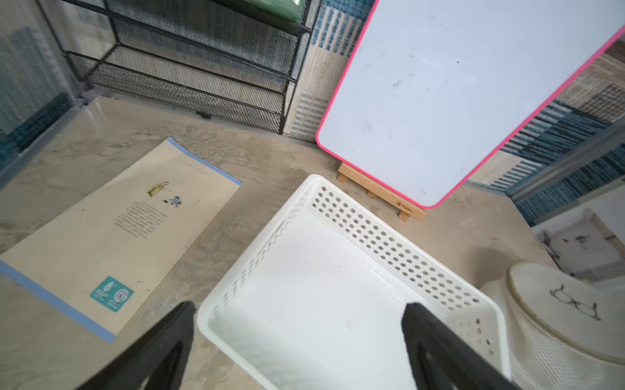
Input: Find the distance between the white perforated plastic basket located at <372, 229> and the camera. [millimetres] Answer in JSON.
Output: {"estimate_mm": 345}
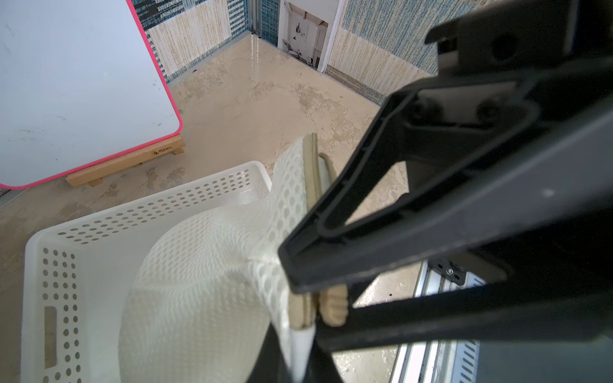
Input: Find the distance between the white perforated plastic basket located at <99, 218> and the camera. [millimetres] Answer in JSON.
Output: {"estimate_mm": 309}
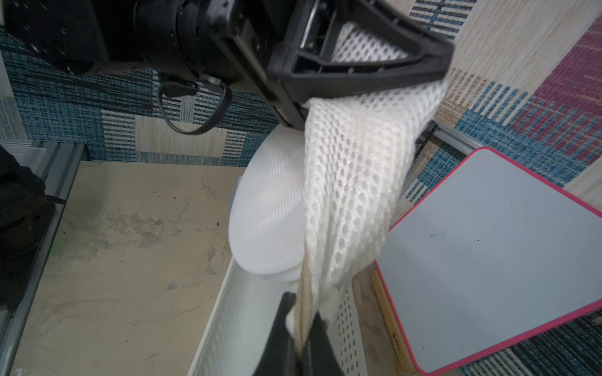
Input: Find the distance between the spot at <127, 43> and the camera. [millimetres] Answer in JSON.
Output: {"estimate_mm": 143}
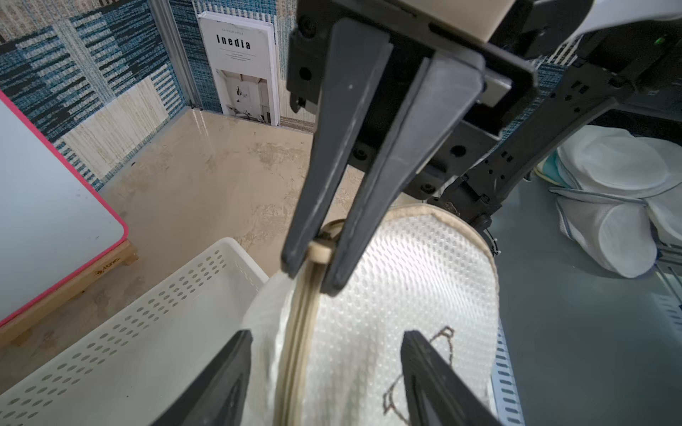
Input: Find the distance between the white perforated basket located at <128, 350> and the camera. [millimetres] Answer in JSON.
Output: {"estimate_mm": 331}
